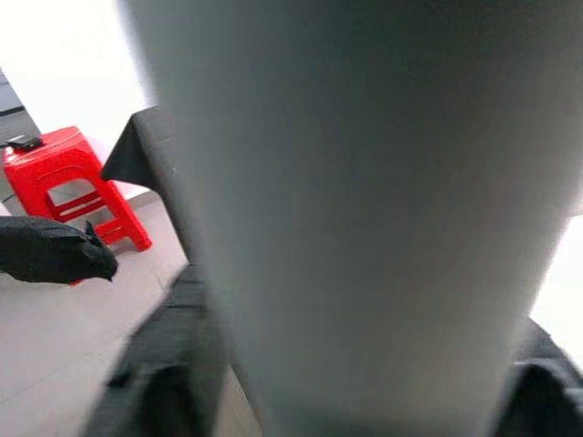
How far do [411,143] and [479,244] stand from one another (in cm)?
1.6

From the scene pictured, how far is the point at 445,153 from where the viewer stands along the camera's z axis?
38 millimetres

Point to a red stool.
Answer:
[63, 183]

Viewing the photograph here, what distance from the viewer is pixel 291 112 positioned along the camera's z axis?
0.04 metres

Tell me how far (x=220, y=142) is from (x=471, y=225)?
3.0cm

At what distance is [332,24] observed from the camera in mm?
34

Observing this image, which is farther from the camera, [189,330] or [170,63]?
[189,330]

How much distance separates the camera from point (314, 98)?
0.121 ft

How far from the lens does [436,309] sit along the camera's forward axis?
4.8 centimetres

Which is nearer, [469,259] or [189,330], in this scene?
[469,259]

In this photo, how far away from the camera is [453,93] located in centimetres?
3.5

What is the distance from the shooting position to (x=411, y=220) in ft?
0.14

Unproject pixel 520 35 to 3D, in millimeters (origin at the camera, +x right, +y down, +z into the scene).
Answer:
(21, -16, 34)

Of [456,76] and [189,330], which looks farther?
[189,330]

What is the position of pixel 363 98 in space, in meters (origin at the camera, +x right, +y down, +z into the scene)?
(0.007, -0.011, 0.036)

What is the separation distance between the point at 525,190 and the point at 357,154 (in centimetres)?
2.0

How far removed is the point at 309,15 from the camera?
0.03 meters

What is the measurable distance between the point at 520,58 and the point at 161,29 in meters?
0.04
